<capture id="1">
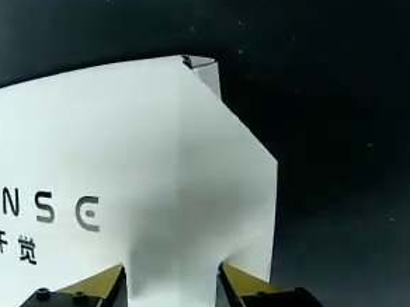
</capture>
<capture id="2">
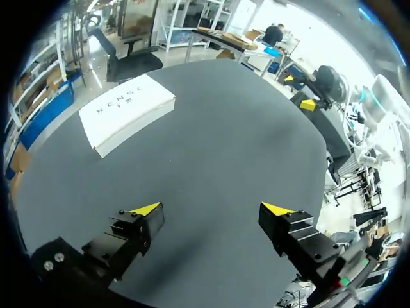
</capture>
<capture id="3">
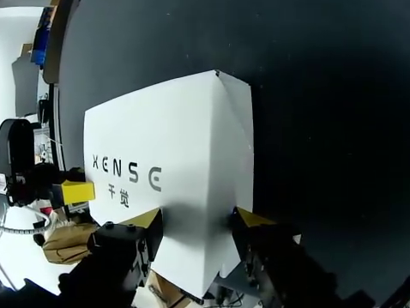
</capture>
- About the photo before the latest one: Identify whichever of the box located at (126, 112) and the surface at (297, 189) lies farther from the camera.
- the surface at (297, 189)
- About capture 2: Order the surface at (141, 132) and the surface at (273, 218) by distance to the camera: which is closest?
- the surface at (273, 218)
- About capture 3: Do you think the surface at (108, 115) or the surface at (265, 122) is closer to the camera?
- the surface at (265, 122)
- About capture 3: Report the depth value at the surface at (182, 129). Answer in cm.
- 10.0 cm
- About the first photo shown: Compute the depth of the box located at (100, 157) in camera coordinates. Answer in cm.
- 10.9 cm
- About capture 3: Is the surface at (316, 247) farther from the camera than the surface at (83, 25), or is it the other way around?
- the surface at (83, 25)
